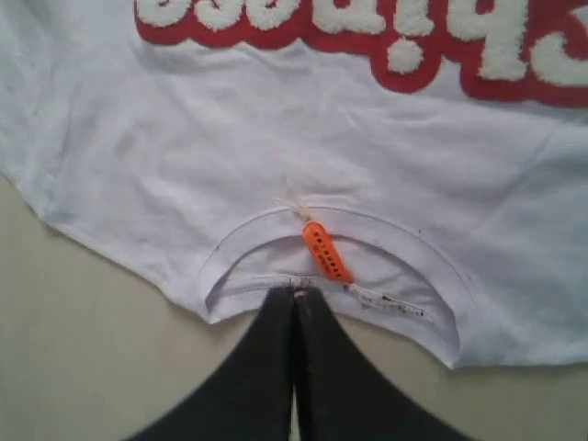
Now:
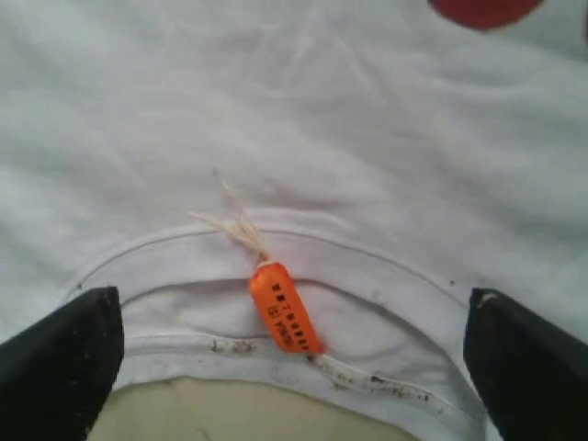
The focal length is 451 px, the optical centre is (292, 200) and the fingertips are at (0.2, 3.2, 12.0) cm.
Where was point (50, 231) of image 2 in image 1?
[204, 217]
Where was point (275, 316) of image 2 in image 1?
[317, 251]
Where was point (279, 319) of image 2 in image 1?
[320, 253]
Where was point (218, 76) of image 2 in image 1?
[282, 129]
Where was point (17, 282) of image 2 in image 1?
[187, 248]
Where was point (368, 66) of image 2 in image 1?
[355, 117]
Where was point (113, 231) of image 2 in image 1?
[235, 215]
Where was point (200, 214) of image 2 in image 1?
[277, 200]
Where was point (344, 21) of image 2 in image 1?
[339, 97]
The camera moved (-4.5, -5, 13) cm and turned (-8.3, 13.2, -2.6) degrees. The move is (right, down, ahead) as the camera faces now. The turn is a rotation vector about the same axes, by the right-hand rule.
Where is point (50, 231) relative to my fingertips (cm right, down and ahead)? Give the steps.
Same point in image 1: (204, 217)
Lens distortion: small
Corrected for the turn = (204, 217) rotated by (8.3, -13.2, 2.6) degrees = (89, 143)
Shift in y = 143 - 231 = -88 px
Pixels from centre = 143 - 200 = -57 px
Depth = (focal length × move down - pixels from centre × move ahead) / shift = (451 × (-5) - (-57) × 13) / (-88) = (-2255 - (-741)) / (-88) = -1514 / (-88) = 17.2 cm
Right of the camera = (x - centre x) × depth / focal length = (50 - 292) × 17.2 / 451 = -9.2 cm
Down from the camera = (y - centre y) × depth / focal length = (231 - 200) × 17.2 / 451 = 1.2 cm
Offset = (right, down, depth) - fingertips = (-9.2, 1.2, 17.2) - (0.2, 3.2, 12.0) = (-9.4, -2.0, 5.2) cm
If I closed now, would that point be between the fingertips? no
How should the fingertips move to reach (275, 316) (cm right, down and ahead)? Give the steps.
Same point in image 1: (317, 251)
Lens distortion: small
Corrected for the turn = (317, 251) rotated by (8.3, -13.2, 2.6) degrees = (211, 184)
Shift in y = 184 - 316 = -132 px
Pixels from centre = 184 - 200 = -16 px
Depth = (focal length × move down - pixels from centre × move ahead) / shift = (451 × (-5) - (-16) × 13) / (-132) = (-2255 - (-208)) / (-132) = -2047 / (-132) = 15.5 cm
Right of the camera = (x - centre x) × depth / focal length = (275 - 292) × 15.5 / 451 = -0.6 cm
Down from the camera = (y - centre y) × depth / focal length = (316 - 200) × 15.5 / 451 = 4.0 cm
Offset = (right, down, depth) - fingertips = (-0.6, 4.0, 15.5) - (0.2, 3.2, 12.0) = (-0.8, 0.8, 3.5) cm
If I closed now, would that point be between the fingertips? no
